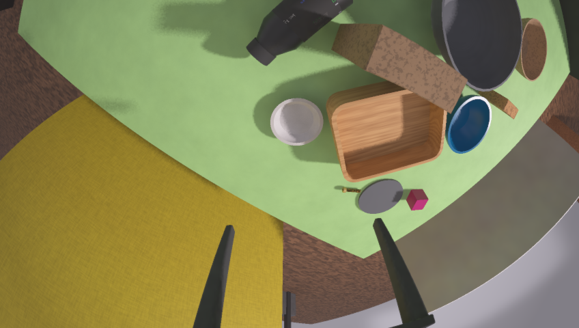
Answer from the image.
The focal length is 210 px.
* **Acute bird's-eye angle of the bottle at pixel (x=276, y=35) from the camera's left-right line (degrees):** 44
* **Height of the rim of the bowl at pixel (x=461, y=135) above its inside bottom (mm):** 32
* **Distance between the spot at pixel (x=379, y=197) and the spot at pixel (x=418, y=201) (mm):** 74
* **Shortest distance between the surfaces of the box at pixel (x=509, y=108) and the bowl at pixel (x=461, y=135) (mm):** 9
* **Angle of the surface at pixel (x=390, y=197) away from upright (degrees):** 90
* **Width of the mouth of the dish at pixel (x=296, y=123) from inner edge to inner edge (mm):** 56
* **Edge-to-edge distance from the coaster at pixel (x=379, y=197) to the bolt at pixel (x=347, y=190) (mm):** 7
